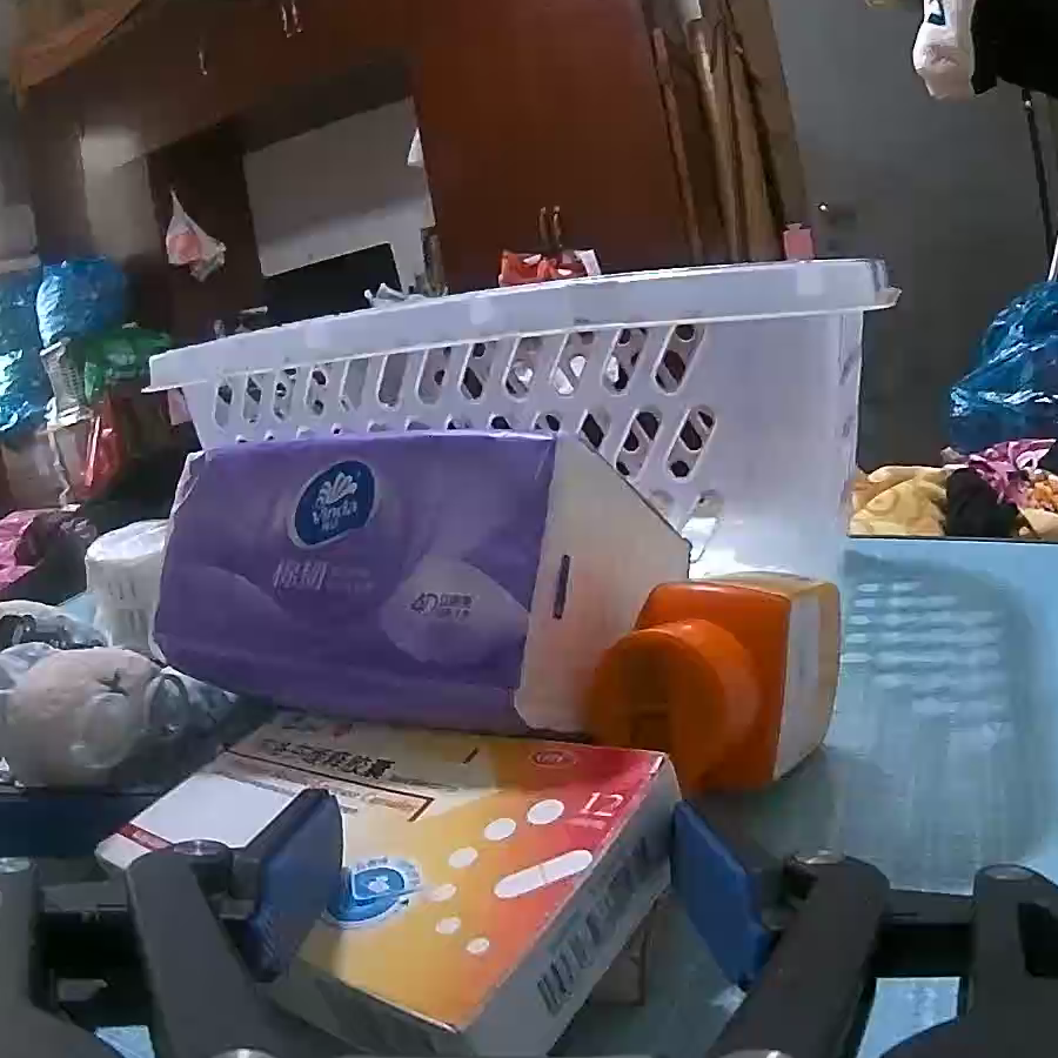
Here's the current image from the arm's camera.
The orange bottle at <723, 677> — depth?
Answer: ~176 millimeters
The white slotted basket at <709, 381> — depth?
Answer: ~231 millimeters
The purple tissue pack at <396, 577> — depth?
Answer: ~185 millimeters
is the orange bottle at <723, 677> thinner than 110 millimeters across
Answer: yes
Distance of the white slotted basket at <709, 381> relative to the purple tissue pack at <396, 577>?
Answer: ~107 millimeters
